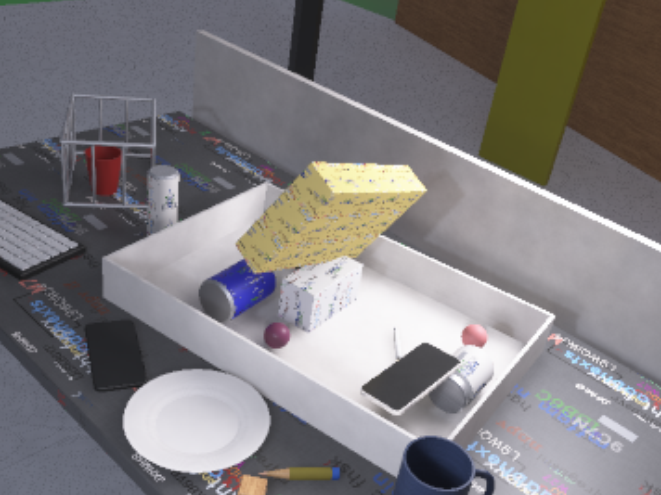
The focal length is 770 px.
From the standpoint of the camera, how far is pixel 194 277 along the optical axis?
1.31m

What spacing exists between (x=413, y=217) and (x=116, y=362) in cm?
69.7

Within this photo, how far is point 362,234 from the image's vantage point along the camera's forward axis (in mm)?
1253

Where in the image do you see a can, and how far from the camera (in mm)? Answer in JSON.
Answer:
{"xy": [234, 291], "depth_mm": 1180}

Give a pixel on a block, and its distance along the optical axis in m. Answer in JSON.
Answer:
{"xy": [251, 494], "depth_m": 0.900}

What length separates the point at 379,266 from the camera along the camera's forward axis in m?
1.40

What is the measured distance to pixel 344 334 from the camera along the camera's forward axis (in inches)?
48.40

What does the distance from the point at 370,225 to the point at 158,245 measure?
356 millimetres

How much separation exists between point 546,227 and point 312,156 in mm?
578

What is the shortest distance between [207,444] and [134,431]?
0.305 feet

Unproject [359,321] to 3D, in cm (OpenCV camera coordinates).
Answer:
(4.7, 12.2, 126.5)

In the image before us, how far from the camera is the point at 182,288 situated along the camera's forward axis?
1277 millimetres

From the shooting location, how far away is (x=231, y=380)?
108.5 cm

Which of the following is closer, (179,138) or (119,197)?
(119,197)

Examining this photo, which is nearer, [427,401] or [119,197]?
[427,401]

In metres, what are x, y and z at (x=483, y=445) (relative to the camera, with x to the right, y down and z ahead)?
(0.212, 0.276, 1.062)

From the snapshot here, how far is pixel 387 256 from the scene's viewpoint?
137.7cm

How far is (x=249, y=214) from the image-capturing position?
147.7 centimetres
